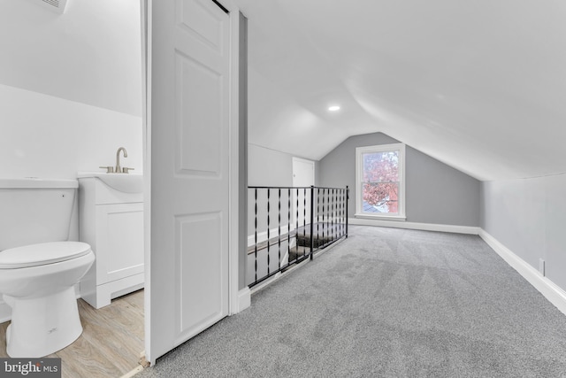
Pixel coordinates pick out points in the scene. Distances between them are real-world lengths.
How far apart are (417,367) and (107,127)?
277 cm

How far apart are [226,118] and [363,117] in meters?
3.20

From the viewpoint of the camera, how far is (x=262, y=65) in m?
2.28

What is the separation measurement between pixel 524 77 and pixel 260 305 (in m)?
1.87

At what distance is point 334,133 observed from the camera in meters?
4.86

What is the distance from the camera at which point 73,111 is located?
5.98ft

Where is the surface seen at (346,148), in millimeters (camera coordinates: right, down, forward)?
(1528, -983, 5469)

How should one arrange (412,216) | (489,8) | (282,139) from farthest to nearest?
(412,216), (282,139), (489,8)

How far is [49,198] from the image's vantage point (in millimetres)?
1641

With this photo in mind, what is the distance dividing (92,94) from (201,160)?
1.34 meters

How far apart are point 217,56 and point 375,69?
1.17 meters

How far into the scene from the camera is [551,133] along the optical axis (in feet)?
3.84

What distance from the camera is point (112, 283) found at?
1725 millimetres

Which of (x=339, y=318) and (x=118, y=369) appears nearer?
(x=118, y=369)

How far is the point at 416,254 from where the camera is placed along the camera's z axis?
292 cm

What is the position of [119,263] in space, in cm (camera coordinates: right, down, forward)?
(-128, 58, 177)

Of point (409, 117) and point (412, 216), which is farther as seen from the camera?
point (412, 216)

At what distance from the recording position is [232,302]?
59.7 inches

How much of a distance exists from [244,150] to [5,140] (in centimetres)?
160

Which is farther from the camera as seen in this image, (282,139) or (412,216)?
(412,216)

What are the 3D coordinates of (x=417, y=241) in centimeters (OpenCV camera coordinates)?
(217, 84, 365)

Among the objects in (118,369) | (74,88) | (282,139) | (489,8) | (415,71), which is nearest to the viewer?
(489,8)

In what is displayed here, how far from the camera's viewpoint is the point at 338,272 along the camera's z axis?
2305mm
